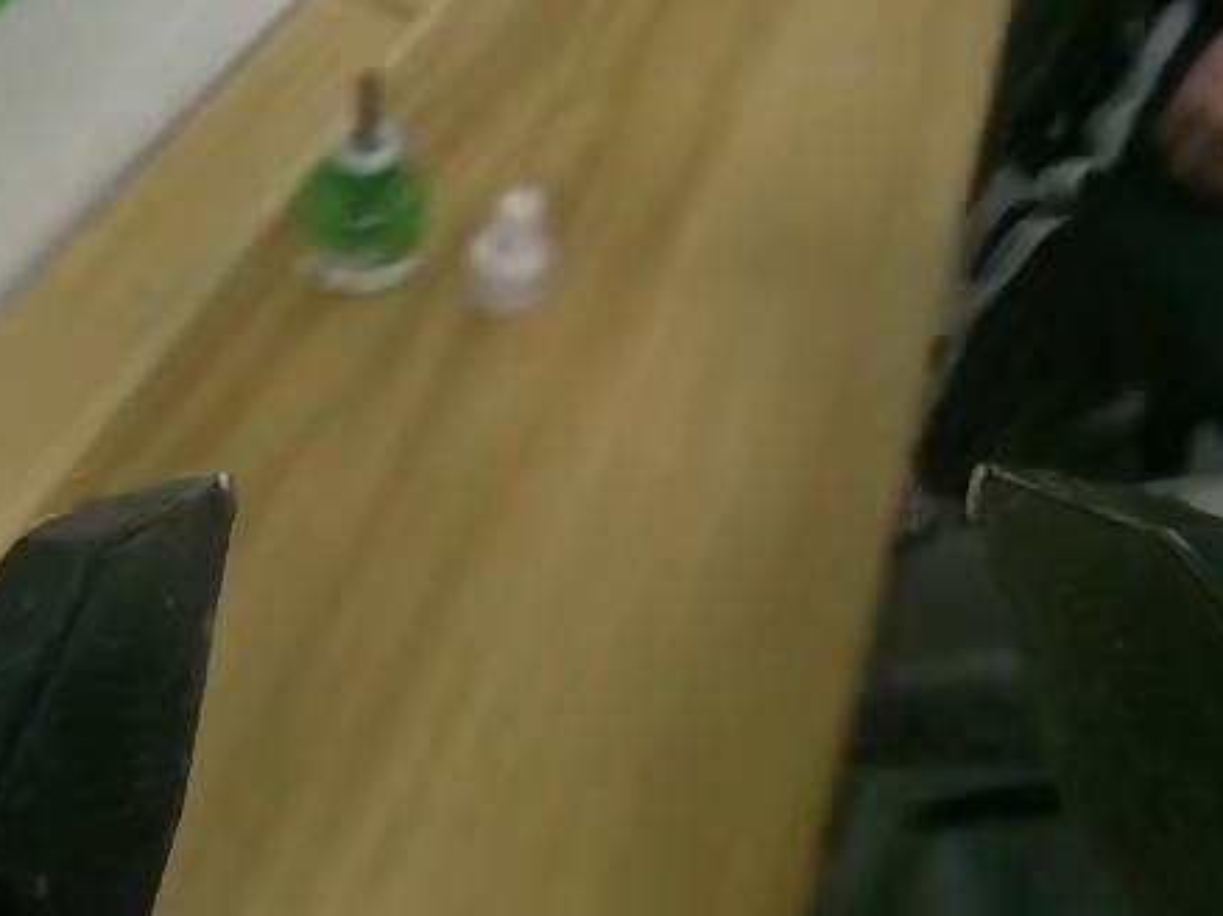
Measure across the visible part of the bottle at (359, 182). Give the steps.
Physical size: about 3.9 cm
Edge pixels: (308, 182), (423, 182)
Apparent size = 423 - 308 = 115 px
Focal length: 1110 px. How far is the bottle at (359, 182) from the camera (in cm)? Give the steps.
Distance from the camera = focal length * physical size / apparent size = 1110 * 3.9 / 115 = 37.6 cm
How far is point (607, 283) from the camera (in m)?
0.408
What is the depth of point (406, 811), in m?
0.284
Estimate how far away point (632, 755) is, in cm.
30.1
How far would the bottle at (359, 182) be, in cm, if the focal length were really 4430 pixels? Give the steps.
Distance from the camera = focal length * physical size / apparent size = 4430 * 3.9 / 115 = 150.2 cm
